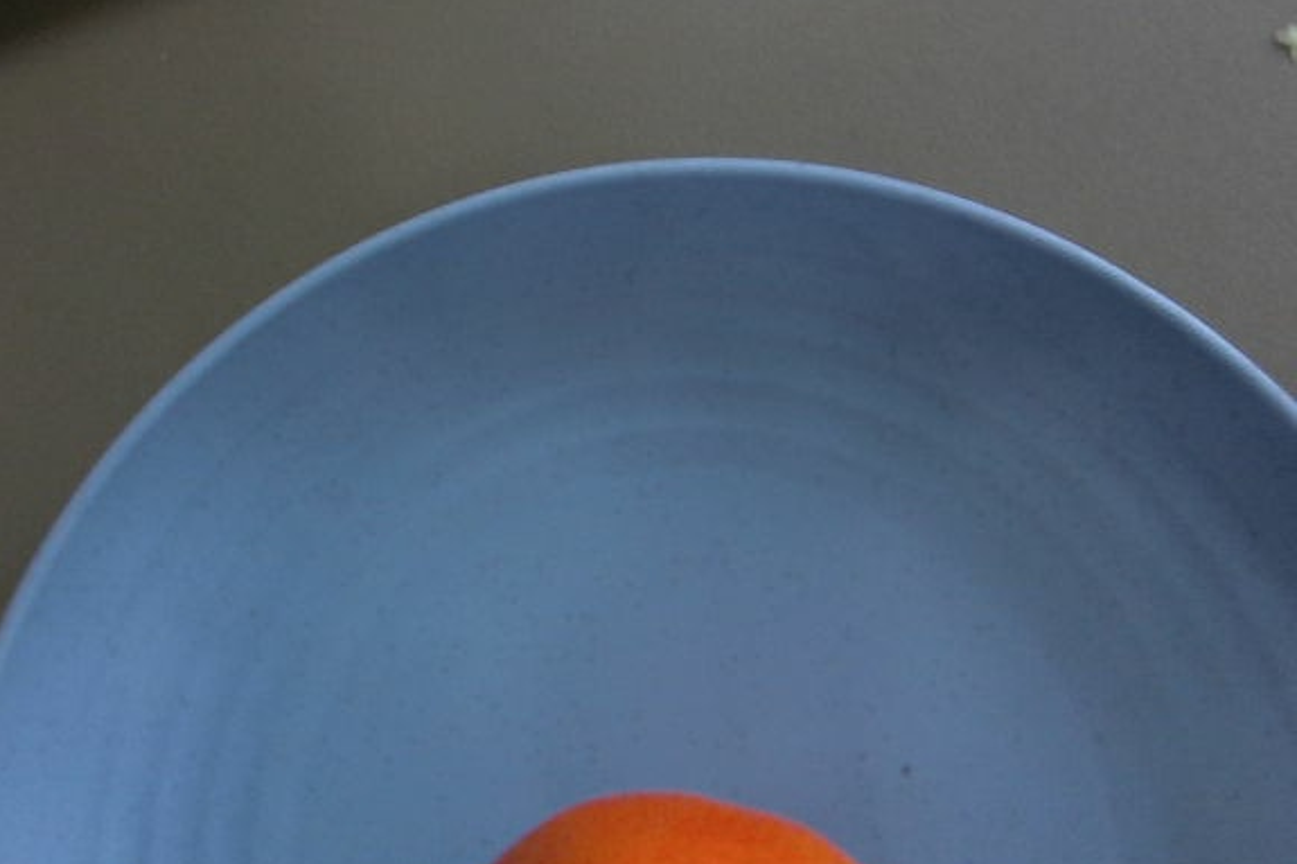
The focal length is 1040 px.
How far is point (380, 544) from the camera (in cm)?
17.6
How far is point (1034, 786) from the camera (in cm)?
16.6
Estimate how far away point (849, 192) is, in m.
0.16
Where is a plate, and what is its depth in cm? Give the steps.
Pixel: (808, 492)
Edges: (614, 168), (614, 788)
Size in pixels = 788 − 168 = 620 px
Physical size ≈ 10.1 cm
Depth = focal length × physical size / size in pixels = 1040 × 10.1 / 620 = 16.9 cm
